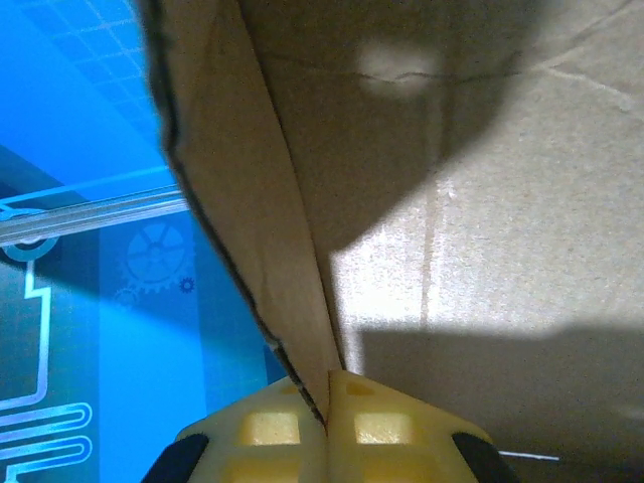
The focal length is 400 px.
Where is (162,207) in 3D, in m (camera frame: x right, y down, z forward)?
(-0.311, -0.073, 0.760)

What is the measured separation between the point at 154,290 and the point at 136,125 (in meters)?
0.305

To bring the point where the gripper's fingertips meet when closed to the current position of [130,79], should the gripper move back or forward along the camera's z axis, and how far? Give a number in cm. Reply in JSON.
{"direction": "forward", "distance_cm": 40.5}

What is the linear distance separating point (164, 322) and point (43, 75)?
0.424m

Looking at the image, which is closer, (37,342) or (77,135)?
(77,135)

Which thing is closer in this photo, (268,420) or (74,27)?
(268,420)

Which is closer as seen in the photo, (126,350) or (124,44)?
(124,44)

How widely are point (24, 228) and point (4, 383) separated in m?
0.289

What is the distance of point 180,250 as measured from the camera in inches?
29.54

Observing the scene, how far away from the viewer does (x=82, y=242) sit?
77.4cm

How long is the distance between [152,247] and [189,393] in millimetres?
284

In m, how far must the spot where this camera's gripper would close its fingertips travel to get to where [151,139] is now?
0.623

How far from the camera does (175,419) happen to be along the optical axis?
663 millimetres

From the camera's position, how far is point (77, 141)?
591mm

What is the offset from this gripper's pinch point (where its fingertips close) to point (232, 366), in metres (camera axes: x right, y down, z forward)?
(-0.158, 0.175, 0.586)

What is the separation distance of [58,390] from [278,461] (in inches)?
32.21

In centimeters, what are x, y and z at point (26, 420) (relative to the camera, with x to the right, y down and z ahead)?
(-52.0, 30.6, 68.4)

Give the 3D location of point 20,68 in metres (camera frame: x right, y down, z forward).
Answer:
(-0.355, -0.207, 0.457)

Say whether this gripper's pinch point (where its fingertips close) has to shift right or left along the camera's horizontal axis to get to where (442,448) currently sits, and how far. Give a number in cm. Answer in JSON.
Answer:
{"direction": "right", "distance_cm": 1.6}

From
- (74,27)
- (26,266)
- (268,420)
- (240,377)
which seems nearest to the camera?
(268,420)

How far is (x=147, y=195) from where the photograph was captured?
757mm

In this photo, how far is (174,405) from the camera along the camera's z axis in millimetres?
670

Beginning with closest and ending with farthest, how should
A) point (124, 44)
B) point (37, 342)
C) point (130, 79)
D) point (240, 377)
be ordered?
point (124, 44)
point (130, 79)
point (240, 377)
point (37, 342)

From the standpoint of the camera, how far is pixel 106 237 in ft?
2.531

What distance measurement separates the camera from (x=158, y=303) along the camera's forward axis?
2.376 feet

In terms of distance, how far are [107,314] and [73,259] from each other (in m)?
0.139

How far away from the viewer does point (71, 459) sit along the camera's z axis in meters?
0.658
